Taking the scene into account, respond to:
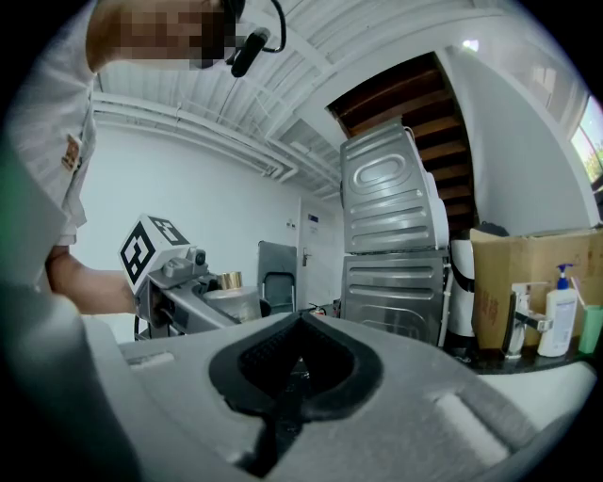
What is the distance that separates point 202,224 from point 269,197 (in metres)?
1.08

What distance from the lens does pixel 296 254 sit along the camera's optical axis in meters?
2.21

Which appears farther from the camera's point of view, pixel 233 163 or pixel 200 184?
pixel 233 163

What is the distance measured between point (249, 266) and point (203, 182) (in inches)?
50.52

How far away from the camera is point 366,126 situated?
126.0 cm

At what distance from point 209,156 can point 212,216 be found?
89.7 cm

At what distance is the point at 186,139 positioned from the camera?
4.312 feet

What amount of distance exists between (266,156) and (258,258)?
1457 millimetres

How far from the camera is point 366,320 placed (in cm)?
63.6

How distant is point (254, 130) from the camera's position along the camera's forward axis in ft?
5.45

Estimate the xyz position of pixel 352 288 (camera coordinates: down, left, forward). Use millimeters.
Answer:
(271, -274, 728)

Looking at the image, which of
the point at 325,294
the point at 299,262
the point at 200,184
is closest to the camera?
the point at 200,184

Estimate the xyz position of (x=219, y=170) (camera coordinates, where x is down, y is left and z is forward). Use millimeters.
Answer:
(-948, 1158, 1704)

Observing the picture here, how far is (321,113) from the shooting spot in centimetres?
122.3

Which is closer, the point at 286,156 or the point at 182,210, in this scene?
the point at 182,210

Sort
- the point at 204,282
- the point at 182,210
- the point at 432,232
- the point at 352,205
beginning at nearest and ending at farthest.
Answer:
the point at 204,282 < the point at 432,232 < the point at 352,205 < the point at 182,210

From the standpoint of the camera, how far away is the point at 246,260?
183.1 cm

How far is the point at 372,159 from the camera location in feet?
2.45

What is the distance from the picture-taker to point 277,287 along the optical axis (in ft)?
6.06

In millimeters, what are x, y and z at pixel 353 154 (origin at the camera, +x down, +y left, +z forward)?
(-571, -348, 853)

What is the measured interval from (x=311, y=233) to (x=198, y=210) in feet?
6.19

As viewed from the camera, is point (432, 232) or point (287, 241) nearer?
point (432, 232)

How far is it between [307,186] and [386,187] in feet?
7.33
